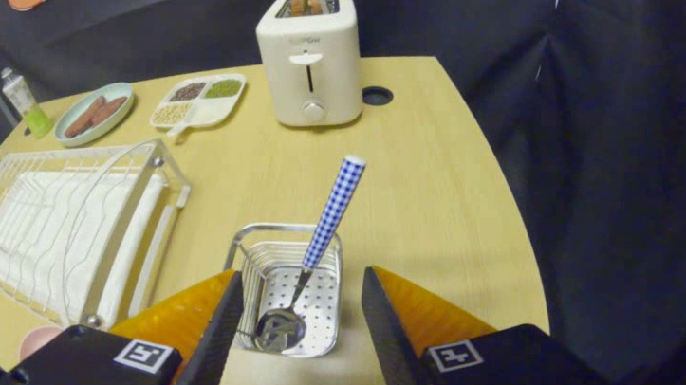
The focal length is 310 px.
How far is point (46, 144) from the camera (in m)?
0.502
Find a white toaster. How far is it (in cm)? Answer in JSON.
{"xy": [308, 43], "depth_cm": 31.3}
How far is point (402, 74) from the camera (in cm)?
51.4
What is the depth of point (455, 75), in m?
0.641
